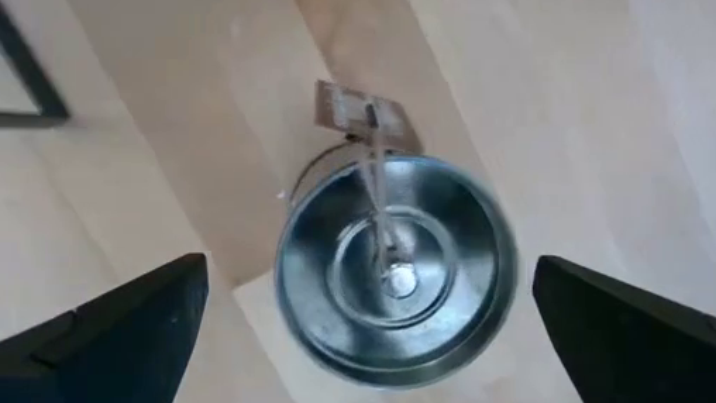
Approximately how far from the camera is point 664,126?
234mm

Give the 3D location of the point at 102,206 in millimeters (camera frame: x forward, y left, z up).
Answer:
(214, 124, -2)

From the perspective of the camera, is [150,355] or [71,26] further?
[71,26]

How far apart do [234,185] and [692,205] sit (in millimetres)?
234

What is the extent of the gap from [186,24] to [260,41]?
0.034m

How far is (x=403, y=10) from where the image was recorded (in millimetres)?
213

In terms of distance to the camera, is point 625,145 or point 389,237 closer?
point 389,237

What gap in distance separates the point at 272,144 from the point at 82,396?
0.166 metres

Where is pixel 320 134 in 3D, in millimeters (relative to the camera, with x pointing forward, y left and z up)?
(219, 18, 32)

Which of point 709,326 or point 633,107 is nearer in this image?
point 709,326

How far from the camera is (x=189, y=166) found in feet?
0.706

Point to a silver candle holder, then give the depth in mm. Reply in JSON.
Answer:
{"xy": [395, 269], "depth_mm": 142}

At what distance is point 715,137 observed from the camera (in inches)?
9.36

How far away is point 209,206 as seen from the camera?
0.219 m

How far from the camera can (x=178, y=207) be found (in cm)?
21.8

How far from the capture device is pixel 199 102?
21.1cm

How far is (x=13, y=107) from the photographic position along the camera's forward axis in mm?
202

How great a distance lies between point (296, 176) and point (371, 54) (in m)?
0.068
